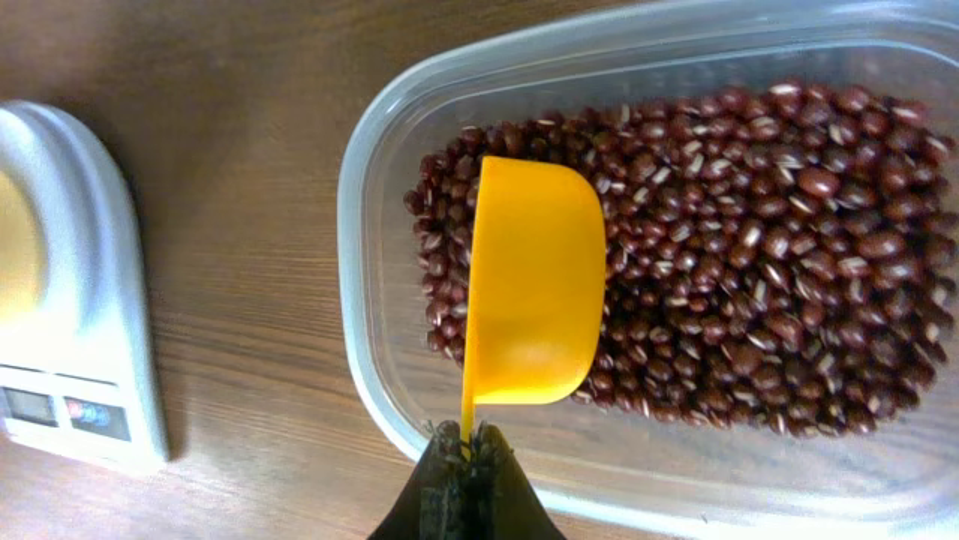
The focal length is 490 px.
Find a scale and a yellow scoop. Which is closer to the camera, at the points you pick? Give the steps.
Scale: pixel (81, 411), depth ≈ 29.8 cm
Yellow scoop: pixel (537, 272), depth ≈ 10.6 cm
Compare the depths: 10.6 < 29.8
Answer: yellow scoop
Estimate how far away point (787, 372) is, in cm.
12.9
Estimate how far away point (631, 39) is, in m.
0.10
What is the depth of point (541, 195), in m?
0.11
